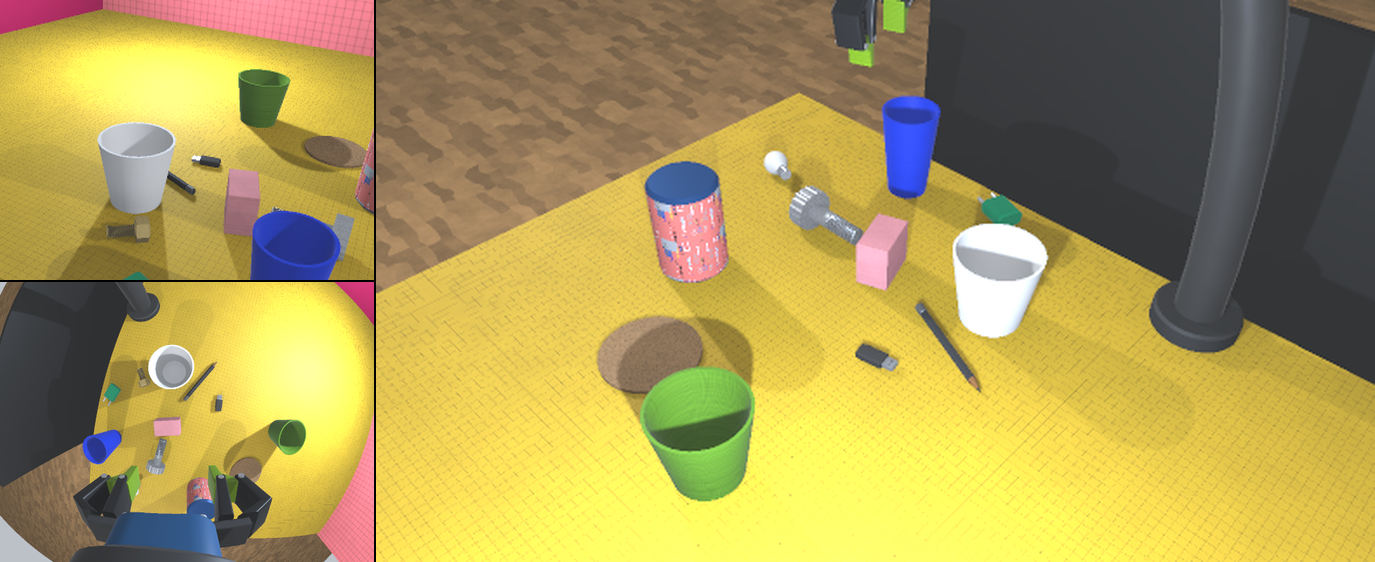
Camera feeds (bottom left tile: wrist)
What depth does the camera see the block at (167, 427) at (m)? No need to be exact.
0.35 m.
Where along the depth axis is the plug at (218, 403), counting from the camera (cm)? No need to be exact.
39 cm.
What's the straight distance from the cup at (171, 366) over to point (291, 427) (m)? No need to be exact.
0.36 m.
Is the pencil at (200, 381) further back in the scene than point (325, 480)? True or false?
False.
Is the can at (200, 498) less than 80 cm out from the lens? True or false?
True.
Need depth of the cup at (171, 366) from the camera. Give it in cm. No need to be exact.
38 cm.
